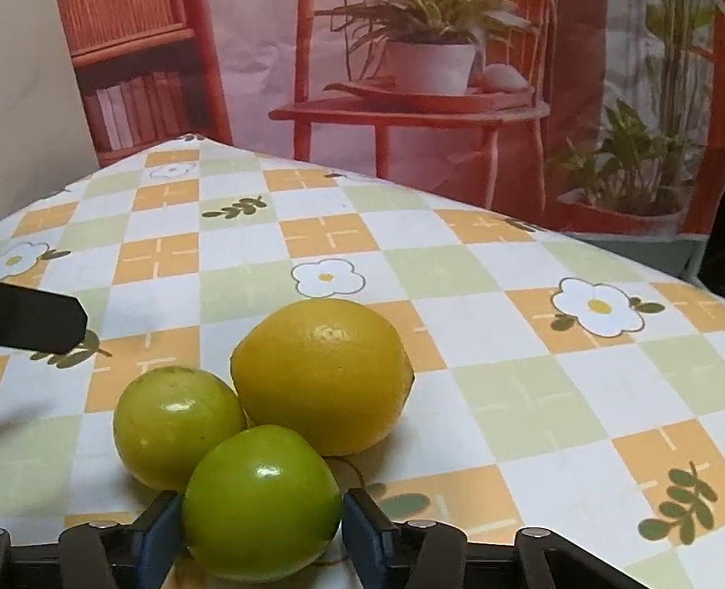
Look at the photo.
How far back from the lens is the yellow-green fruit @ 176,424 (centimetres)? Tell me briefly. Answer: Roughly 15.7cm from the viewpoint.
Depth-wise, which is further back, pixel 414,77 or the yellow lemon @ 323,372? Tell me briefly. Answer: Pixel 414,77 lies farther out.
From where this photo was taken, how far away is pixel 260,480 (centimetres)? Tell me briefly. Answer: About 11.8cm from the camera.
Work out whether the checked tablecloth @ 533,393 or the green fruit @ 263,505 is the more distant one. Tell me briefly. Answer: The checked tablecloth is the more distant one.
